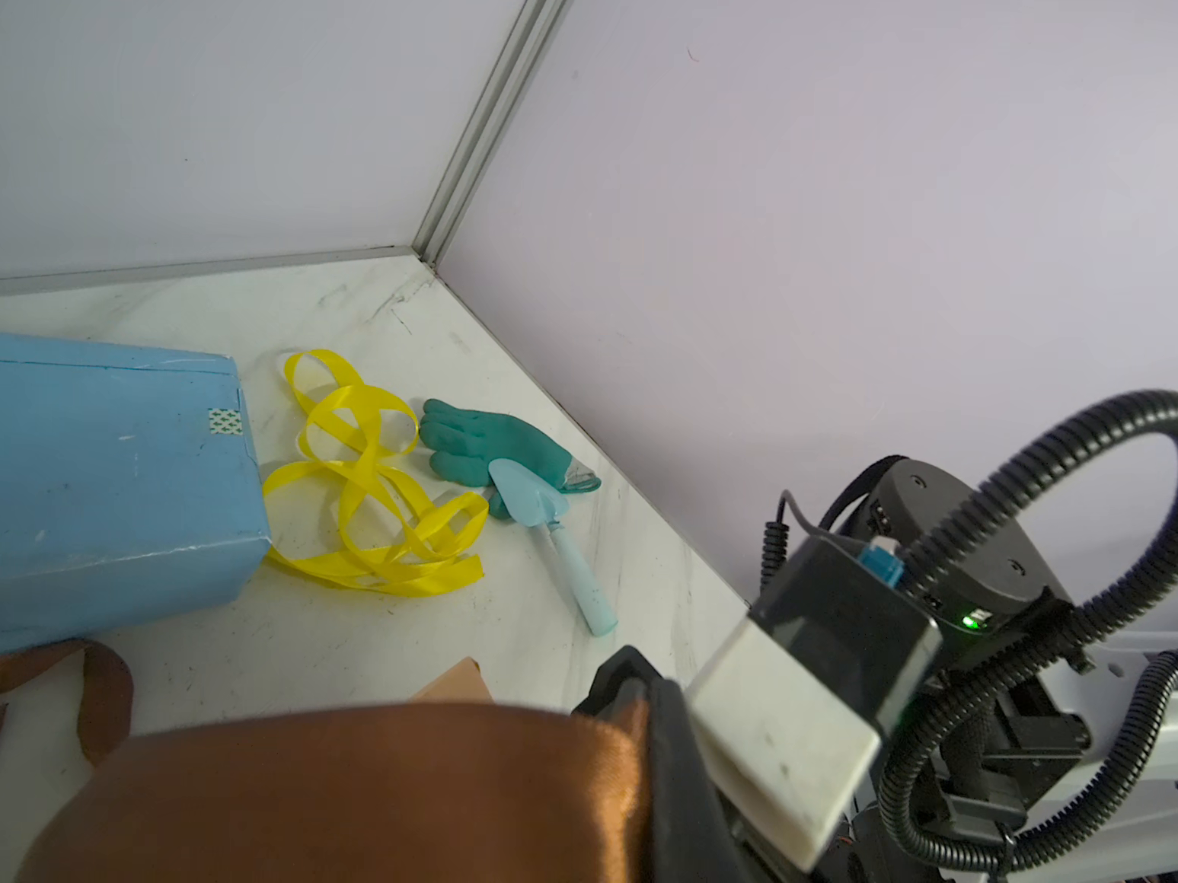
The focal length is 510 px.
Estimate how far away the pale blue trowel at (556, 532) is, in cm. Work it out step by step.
True size ≈ 19.3 cm
Edge pixels: (504, 458), (617, 620)
Size in pixels = √((617 − 504)² + (620 − 458)²) = 198 px
Depth = focal length × true size / size in pixels = 510 × 19.3 / 198 = 49.7 cm
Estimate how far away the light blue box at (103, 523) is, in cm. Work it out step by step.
True size ≈ 14.5 cm
Edge pixels: (103, 344), (103, 629)
Size in pixels = 629 − 344 = 285 px
Depth = focal length × true size / size in pixels = 510 × 14.5 / 285 = 25.9 cm
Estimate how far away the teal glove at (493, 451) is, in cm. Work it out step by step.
True size ≈ 19.2 cm
Edge pixels: (419, 435), (591, 472)
Size in pixels = √((591 − 419)² + (472 − 435)²) = 176 px
Depth = focal length × true size / size in pixels = 510 × 19.2 / 176 = 55.6 cm
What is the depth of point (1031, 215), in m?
0.497
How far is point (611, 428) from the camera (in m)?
0.742
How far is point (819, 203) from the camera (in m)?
0.555
